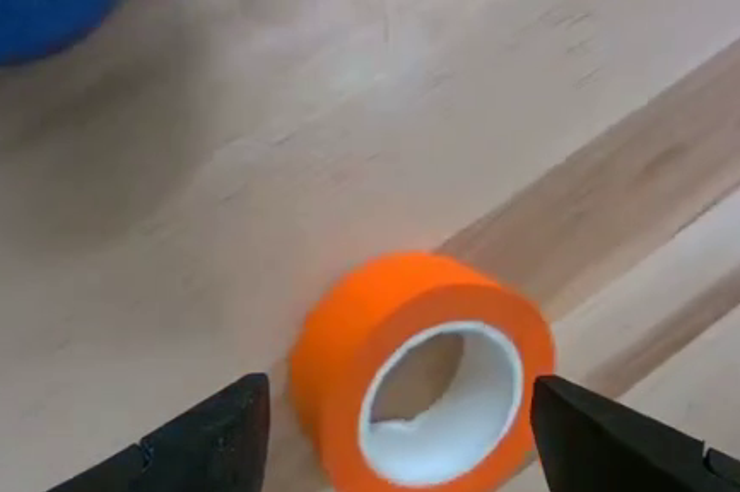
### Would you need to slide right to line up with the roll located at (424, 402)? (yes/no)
Yes.

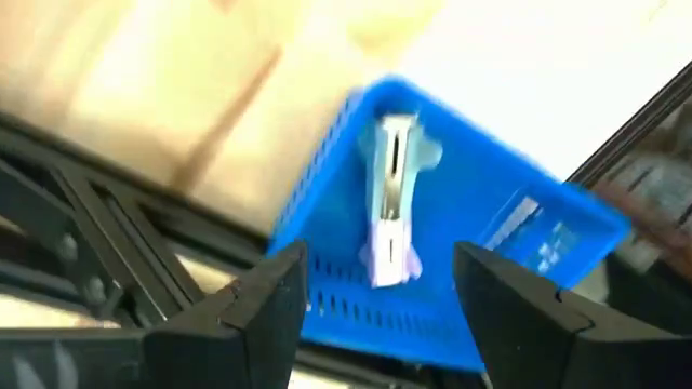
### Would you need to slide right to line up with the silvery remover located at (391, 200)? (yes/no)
Yes.

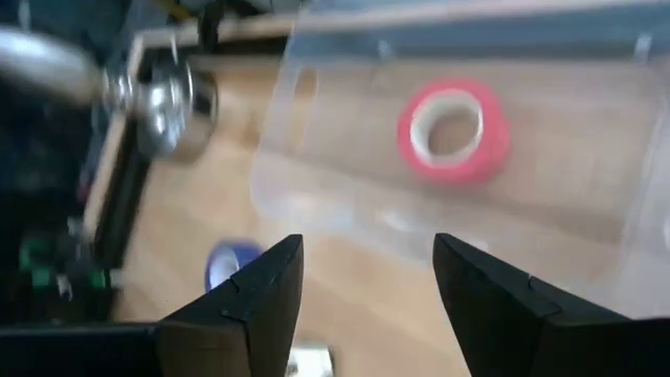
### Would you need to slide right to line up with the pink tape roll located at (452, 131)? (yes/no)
Yes.

